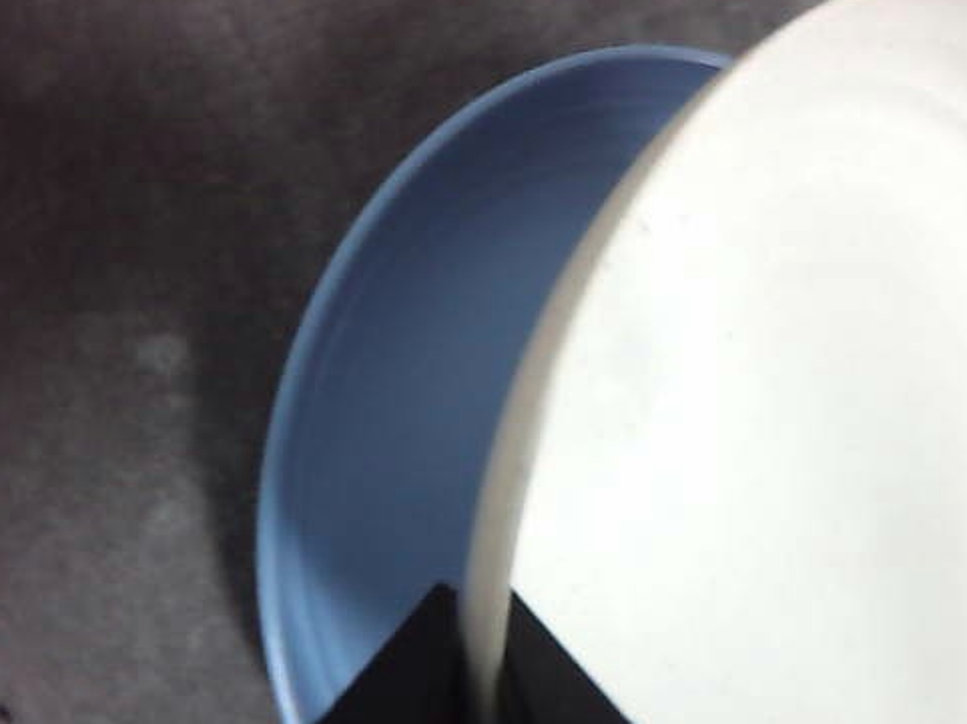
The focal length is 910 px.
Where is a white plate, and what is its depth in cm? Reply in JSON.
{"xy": [791, 492], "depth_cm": 17.5}
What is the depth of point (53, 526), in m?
0.165
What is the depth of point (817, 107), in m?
0.152
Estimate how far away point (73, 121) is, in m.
0.165
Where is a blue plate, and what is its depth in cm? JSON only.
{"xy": [430, 295], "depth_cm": 19.1}
